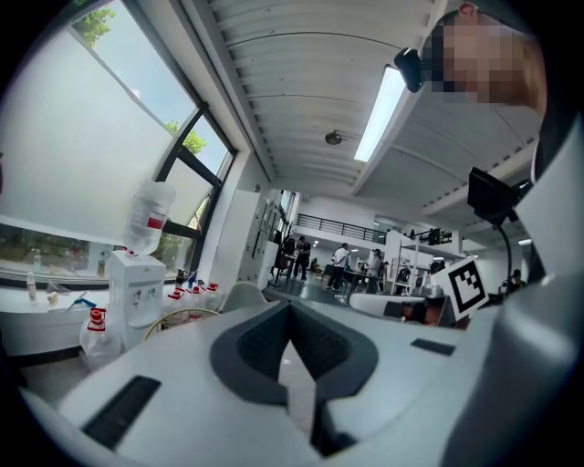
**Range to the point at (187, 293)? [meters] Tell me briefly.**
The point at (187, 293) appears at a camera distance of 1.157 m.

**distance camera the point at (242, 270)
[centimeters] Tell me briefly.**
The estimated depth of the point at (242, 270) from the camera is 176.1 cm.

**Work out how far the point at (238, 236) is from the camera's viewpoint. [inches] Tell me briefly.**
Relative to the camera, the point at (238, 236) sits at a depth of 69.2 in.

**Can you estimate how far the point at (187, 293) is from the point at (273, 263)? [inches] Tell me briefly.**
From the point at (273, 263) to the point at (187, 293) it is 74.2 in.

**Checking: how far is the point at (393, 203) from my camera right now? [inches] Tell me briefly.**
Relative to the camera, the point at (393, 203) sits at a depth of 105.0 in.

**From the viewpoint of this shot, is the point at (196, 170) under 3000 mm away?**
yes

